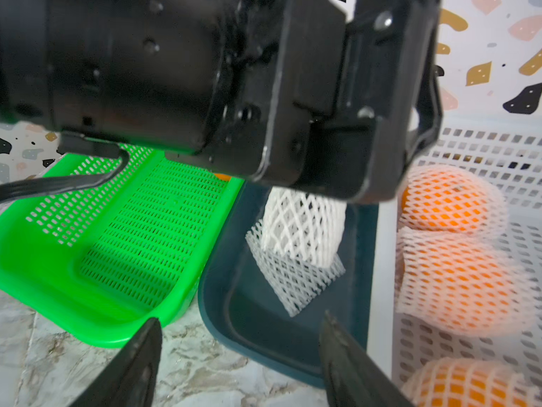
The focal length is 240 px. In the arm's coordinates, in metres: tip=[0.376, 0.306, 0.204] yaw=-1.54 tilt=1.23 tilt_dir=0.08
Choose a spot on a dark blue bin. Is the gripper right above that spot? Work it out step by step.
Dark blue bin: pixel (246, 319)
Where the gripper would land: (270, 392)
Error right in the image: about -0.021 m
Error up in the image: about 0.060 m
Image right, in the arm's axes = (cos(yaw), sin(yaw)) = (cos(-1.54), sin(-1.54)) = (0.031, -1.000)
Image up, in the arm's axes = (-sin(yaw), cos(yaw)) = (1.000, 0.031)
Move = error right * image right + error up * image up = -0.021 * (0.031, -1.000) + 0.060 * (1.000, 0.031) = (0.059, 0.023) m
Goal = tip + move = (0.376, 0.306) + (0.059, 0.023) = (0.435, 0.329) m
Length of the move = sqrt(0.059^2 + 0.023^2) = 0.063 m
Lined up (within 0.02 m)? 0.063 >= 0.02, so no
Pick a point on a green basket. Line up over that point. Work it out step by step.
Green basket: pixel (101, 254)
Where the gripper would land: (270, 392)
Error right in the image: about -0.230 m
Error up in the image: about 0.147 m
Image right, in the arm's axes = (cos(yaw), sin(yaw)) = (cos(-1.54), sin(-1.54)) = (0.031, -1.000)
Image up, in the arm's axes = (-sin(yaw), cos(yaw)) = (1.000, 0.031)
Move = error right * image right + error up * image up = -0.230 * (0.031, -1.000) + 0.147 * (1.000, 0.031) = (0.140, 0.235) m
Goal = tip + move = (0.376, 0.306) + (0.140, 0.235) = (0.516, 0.541) m
Length of the move = sqrt(0.140^2 + 0.235^2) = 0.274 m
Already lined up (within 0.02 m)? 0.274 >= 0.02, so no
